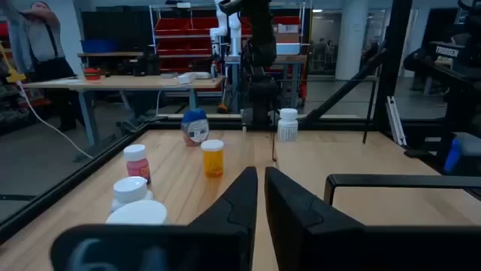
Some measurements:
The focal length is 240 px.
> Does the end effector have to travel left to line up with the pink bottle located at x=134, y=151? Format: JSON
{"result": true}
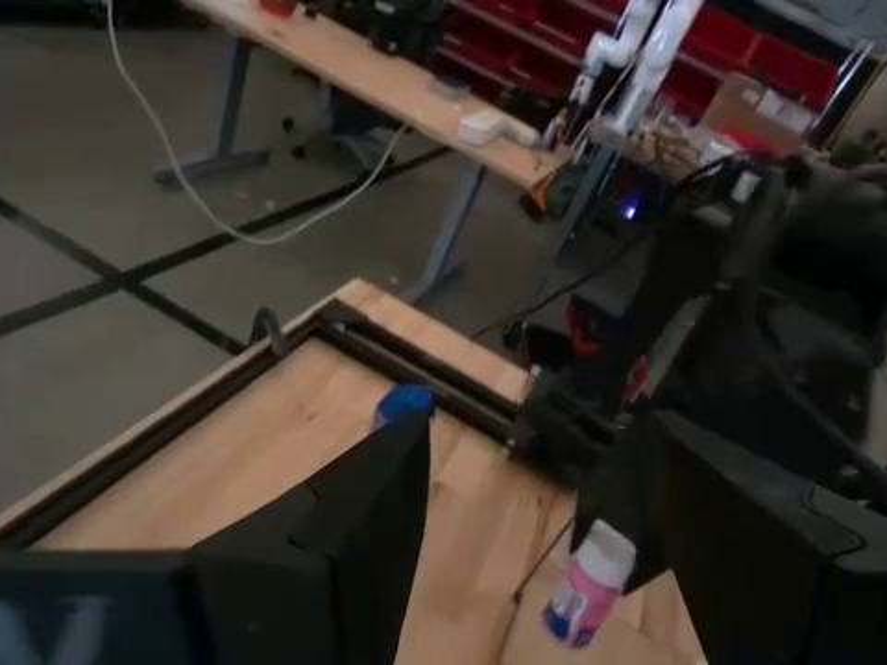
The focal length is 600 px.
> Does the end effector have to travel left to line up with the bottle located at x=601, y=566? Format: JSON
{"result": false}
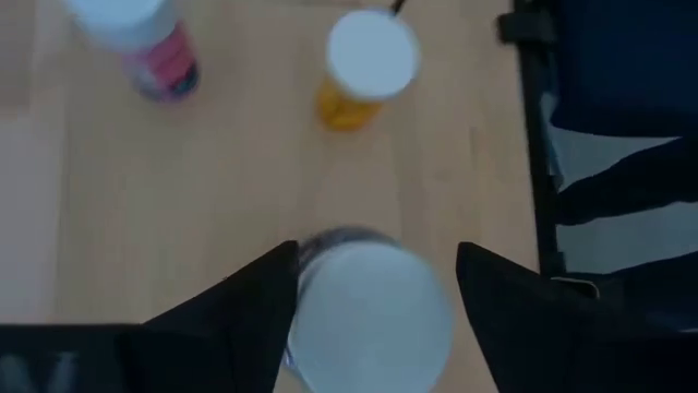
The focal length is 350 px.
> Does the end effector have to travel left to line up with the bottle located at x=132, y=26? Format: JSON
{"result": true}
